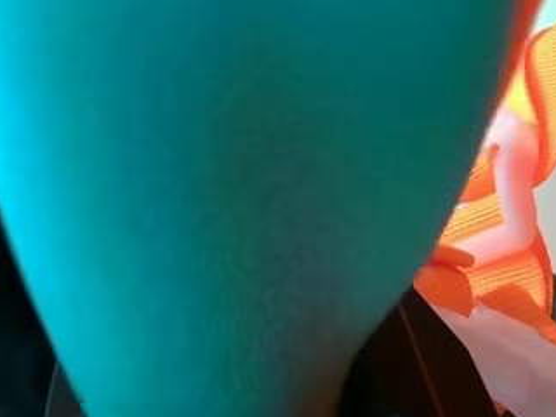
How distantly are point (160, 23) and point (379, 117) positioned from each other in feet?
0.060

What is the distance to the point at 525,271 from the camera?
14.5cm

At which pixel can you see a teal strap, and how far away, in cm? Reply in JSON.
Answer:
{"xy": [228, 119], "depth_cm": 4.8}

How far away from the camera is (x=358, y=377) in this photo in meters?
0.065

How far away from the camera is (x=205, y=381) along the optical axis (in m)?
0.055

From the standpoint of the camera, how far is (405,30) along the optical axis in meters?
0.050

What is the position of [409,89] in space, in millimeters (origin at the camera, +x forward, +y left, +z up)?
(53, -10, 9)

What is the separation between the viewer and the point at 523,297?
0.462 feet

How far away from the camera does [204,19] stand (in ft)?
0.145

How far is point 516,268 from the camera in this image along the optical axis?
14.4cm

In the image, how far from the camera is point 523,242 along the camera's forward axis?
0.148 meters

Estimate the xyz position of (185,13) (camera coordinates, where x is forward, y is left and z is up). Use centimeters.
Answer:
(4.4, 0.6, 1.3)
